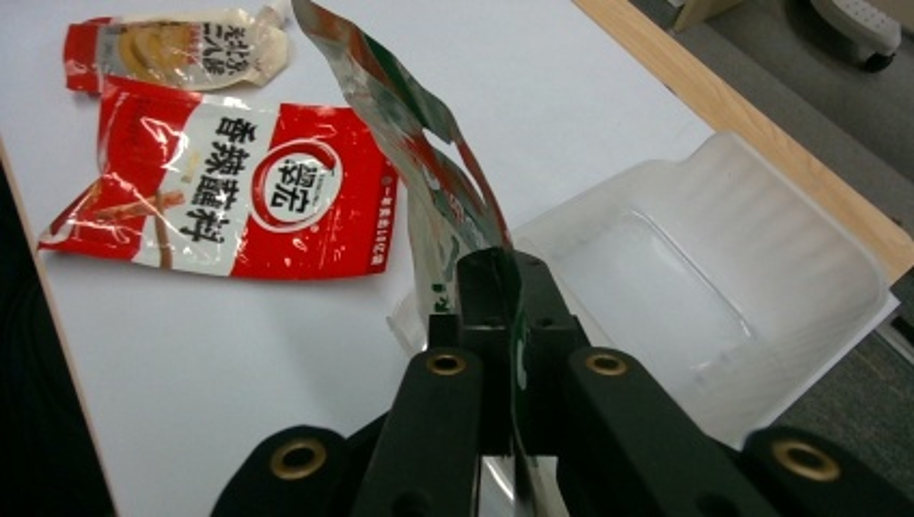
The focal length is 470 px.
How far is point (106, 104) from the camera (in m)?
0.337
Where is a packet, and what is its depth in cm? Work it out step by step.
Pixel: (242, 190)
Edges: (99, 167), (396, 207)
Apparent size = sqrt((396 - 99)**2 + (207 - 167)**2) = 300 px
Actual size ~ 19.6 cm
Depth = focal length * actual size / apparent size = 470 * 19.6 / 300 = 30.7 cm
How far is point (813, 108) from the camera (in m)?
1.350
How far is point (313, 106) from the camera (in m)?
0.372
